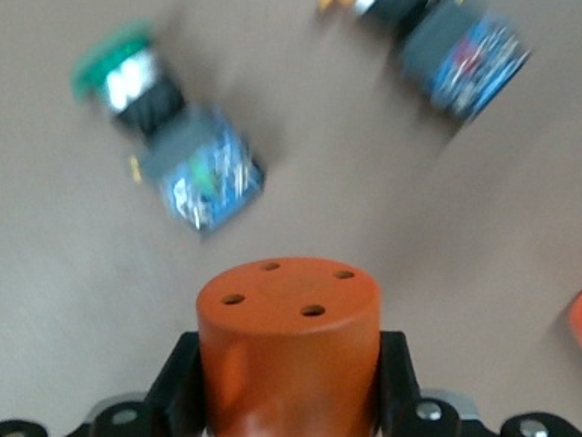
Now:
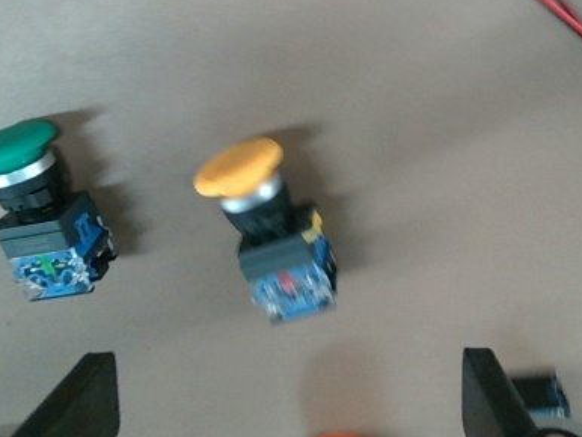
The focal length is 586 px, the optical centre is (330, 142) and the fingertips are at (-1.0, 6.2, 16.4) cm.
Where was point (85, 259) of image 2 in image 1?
[241, 153]
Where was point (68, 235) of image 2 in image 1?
[213, 125]
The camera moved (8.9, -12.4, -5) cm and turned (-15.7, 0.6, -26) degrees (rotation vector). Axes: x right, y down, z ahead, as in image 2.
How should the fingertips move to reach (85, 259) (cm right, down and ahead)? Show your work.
Match in image 1: (241, 153)
Lens distortion: small
Without the rotation = (241, 153) rotated by (15.7, -0.6, 26) degrees = (272, -50)
Shift in y = -50 - 259 = -309 px
Pixels from centre = -50 - 142 = -192 px
Depth = (focal length × move down - pixels from centre × move ahead) / shift = (586 × (-12.4) - (-192) × (-5)) / (-309) = (-7266.4 - 960) / (-309) = -8226.4 / (-309) = 26.6 cm
Right of the camera = (x - centre x) × depth / focal length = (85 - 330) × 26.6 / 586 = -11.1 cm
Down from the camera = (y - centre y) × depth / focal length = (259 - 142) × 26.6 / 586 = 5.3 cm
From the fingertips = (right, down, depth) - fingertips = (-11.1, 5.3, 26.6) - (-1.0, 6.2, 16.4) = (-10.1, -0.9, 10.2) cm
Between the fingers? no
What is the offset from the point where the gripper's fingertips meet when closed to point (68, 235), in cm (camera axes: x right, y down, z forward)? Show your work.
Match in image 1: (213, 125)
Lens distortion: small
Without the rotation = (213, 125) rotated by (15.7, -0.6, 26) degrees = (258, -91)
Shift in y = -91 - 235 = -326 px
Pixels from centre = -91 - 142 = -233 px
Depth = (focal length × move down - pixels from centre × move ahead) / shift = (586 × (-12.4) - (-233) × (-5)) / (-326) = (-7266.4 - 1165) / (-326) = -8431.4 / (-326) = 25.9 cm
Right of the camera = (x - centre x) × depth / focal length = (68 - 330) × 25.9 / 586 = -11.6 cm
Down from the camera = (y - centre y) × depth / focal length = (235 - 142) × 25.9 / 586 = 4.1 cm
From the fingertips = (right, down, depth) - fingertips = (-11.6, 4.1, 25.9) - (-1.0, 6.2, 16.4) = (-10.6, -2.1, 9.5) cm
Between the fingers? no
